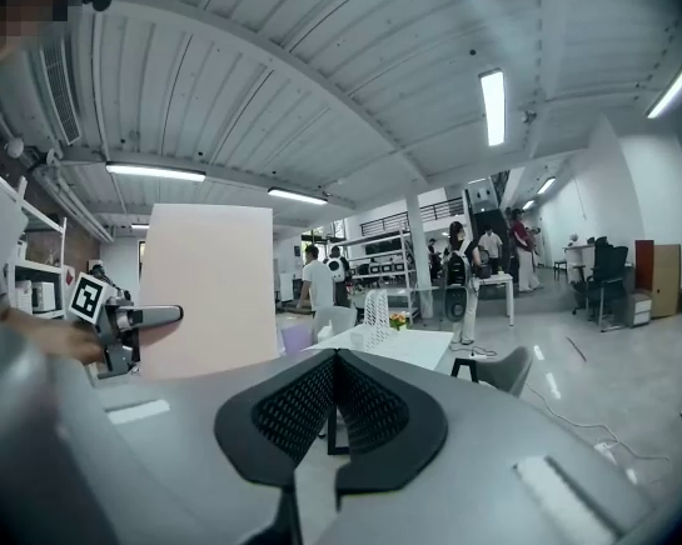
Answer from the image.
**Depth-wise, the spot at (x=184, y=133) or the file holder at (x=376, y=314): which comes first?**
The file holder at (x=376, y=314) is nearer.

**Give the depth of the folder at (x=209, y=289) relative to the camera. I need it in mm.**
Roughly 274 mm.

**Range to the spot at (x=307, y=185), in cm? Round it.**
It's roughly 339 cm from the lens.

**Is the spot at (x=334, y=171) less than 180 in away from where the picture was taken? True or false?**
true

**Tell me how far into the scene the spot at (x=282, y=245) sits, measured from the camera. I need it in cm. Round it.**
599 cm.

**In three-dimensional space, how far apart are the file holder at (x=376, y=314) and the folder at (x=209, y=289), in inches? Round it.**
Somewhere around 35 in.

